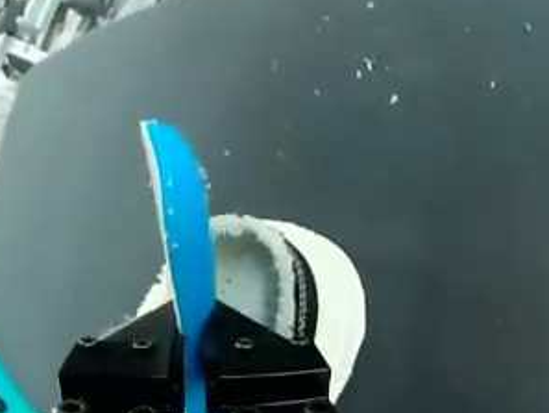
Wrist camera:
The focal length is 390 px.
Q: How far does the camera sit from the blue insole at (182, 239) in inches?
A: Close to 3.7in.
Q: What's the distance to the shoe at (302, 276) from the camera position in inches?
A: Roughly 4.8in.
Q: From this vantage point, how far off is the spot at pixel (176, 195) in inches?
A: Depth: 3.6in.
Q: How far does the spot at pixel (69, 128) lie from the point of view of this shot in inches?
A: Somewhere near 13.9in.
